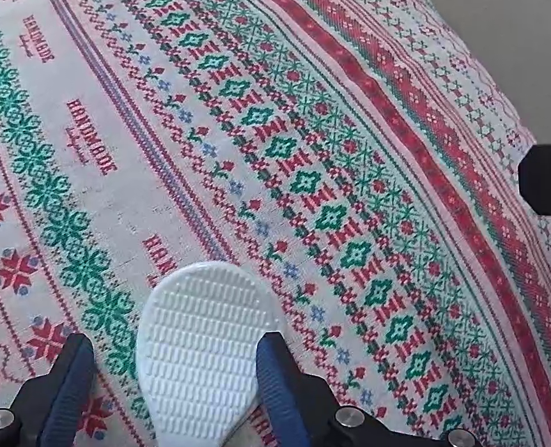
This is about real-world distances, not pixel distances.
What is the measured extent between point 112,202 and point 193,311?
0.052 meters

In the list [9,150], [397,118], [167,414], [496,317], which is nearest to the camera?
[167,414]

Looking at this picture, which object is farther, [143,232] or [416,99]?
[416,99]

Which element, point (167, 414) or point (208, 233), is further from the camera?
point (208, 233)

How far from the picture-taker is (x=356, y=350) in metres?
0.145

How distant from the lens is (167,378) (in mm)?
115

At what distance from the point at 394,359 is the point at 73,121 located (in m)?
0.165

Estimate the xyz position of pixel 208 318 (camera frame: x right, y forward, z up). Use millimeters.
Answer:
(-21, 123, -31)

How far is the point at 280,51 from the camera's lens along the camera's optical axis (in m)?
0.190

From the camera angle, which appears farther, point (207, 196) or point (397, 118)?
point (397, 118)

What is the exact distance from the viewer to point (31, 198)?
0.128 meters

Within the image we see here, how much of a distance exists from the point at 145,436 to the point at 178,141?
11.4 centimetres

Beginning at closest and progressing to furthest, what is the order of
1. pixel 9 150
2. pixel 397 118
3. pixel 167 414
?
pixel 167 414, pixel 9 150, pixel 397 118

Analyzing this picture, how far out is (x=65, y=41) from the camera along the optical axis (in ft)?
0.523

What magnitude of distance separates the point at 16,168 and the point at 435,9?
0.312 meters

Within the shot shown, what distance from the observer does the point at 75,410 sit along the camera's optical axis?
8.4cm

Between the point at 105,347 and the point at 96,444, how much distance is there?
0.035 meters

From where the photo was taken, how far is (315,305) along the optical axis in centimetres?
14.6

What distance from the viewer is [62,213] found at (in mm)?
130

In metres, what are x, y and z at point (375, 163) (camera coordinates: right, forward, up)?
(0.048, 0.180, 0.028)

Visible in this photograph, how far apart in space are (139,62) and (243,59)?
0.050 m

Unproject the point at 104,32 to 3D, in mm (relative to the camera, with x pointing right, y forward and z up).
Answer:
(-80, 167, 98)

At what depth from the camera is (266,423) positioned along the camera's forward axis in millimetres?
126
